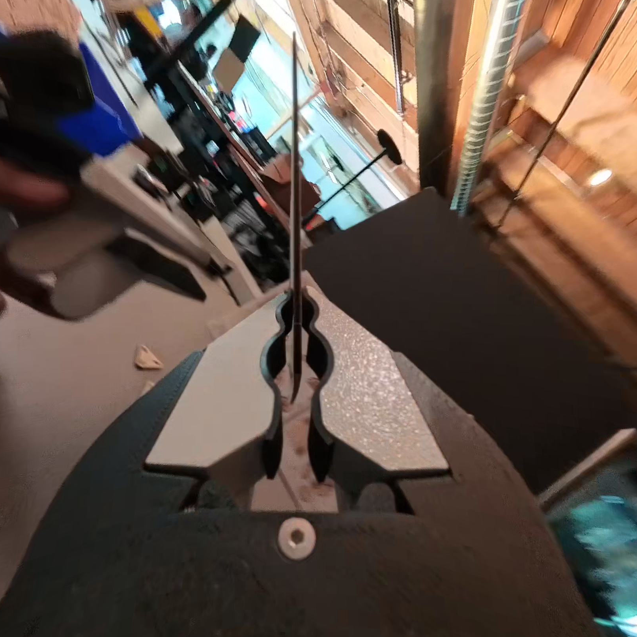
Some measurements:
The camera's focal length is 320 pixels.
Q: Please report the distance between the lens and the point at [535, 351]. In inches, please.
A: 18.3 inches
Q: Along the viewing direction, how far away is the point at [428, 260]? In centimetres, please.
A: 51.0 centimetres
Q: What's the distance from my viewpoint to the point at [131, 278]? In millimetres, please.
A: 181 millimetres
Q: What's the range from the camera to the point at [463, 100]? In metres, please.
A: 3.470 metres
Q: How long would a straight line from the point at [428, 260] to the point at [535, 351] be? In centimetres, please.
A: 19.3 centimetres
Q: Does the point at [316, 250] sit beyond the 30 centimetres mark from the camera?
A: Yes
